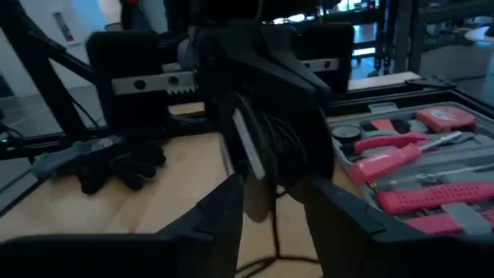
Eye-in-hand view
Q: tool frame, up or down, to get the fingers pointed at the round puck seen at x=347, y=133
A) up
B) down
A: B
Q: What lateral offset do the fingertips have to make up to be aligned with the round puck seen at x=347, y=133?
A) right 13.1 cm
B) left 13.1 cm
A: A
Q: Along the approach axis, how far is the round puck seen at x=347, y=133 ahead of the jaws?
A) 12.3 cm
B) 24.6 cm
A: B
